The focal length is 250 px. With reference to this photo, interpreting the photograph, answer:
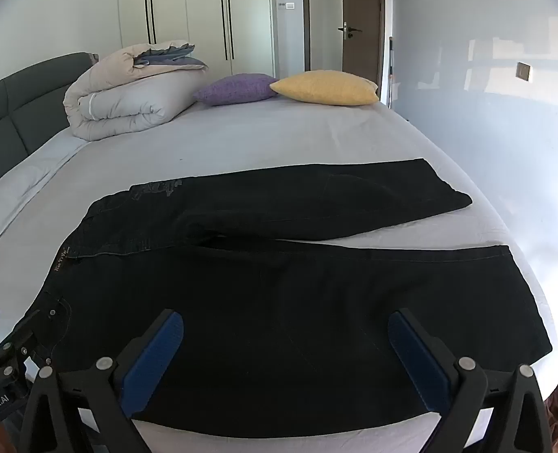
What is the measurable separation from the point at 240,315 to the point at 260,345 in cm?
3.7

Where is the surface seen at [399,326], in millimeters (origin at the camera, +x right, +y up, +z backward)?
(53, -43, -95)

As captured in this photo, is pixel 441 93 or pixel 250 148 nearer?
pixel 250 148

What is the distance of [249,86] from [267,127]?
0.456m

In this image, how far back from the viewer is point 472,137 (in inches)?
58.79

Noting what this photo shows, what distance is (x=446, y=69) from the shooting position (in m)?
1.625

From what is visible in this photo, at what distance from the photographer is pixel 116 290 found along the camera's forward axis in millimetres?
255

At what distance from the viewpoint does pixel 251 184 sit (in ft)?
1.349

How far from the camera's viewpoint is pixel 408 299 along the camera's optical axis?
0.218 metres

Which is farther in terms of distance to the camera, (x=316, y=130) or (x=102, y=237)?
(x=316, y=130)

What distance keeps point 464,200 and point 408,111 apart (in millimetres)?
2895

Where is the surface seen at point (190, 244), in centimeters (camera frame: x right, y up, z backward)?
(-10.8, -2.2, -29.5)

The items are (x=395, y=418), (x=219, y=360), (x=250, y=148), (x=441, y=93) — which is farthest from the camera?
(x=441, y=93)

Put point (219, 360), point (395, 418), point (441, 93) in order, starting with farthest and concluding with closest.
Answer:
1. point (441, 93)
2. point (219, 360)
3. point (395, 418)

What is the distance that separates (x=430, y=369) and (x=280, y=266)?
0.204m

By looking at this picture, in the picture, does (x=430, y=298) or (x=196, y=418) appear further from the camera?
(x=430, y=298)

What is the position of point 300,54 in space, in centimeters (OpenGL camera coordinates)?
(28.5, 249.5, -300.8)

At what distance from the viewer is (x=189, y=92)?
3.656ft

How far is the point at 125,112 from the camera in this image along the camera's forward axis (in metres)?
0.933

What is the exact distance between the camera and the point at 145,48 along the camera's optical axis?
2.765 feet

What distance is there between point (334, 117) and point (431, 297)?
0.681m

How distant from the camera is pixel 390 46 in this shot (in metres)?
2.648

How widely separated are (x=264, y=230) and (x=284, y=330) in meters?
0.126
